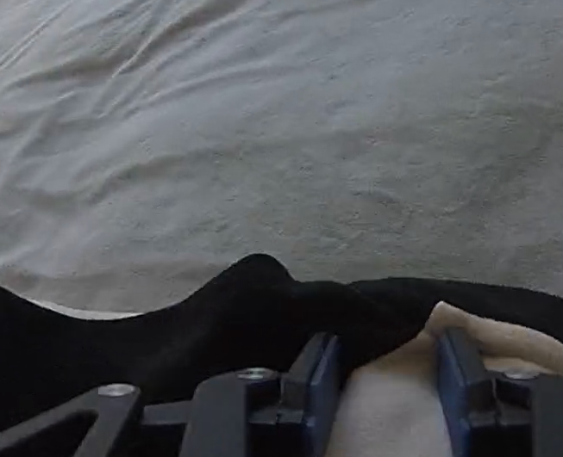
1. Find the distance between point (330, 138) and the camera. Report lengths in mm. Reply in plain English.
From the look of it, point (330, 138) is 254 mm from the camera.
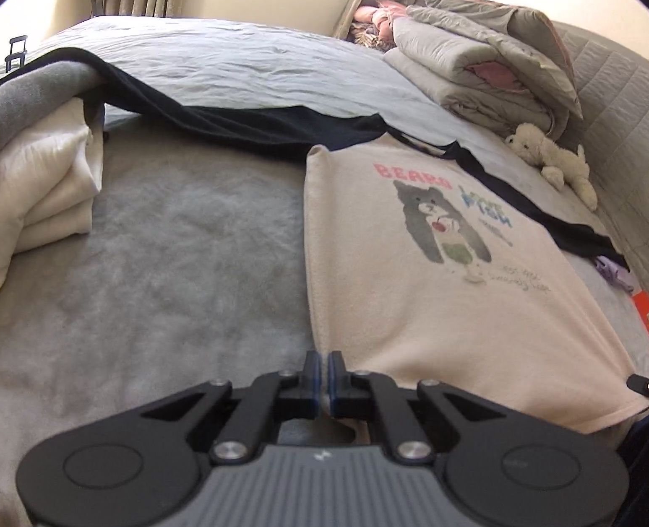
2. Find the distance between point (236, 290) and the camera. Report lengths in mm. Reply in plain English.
From the look of it, point (236, 290) is 184 mm from the camera.
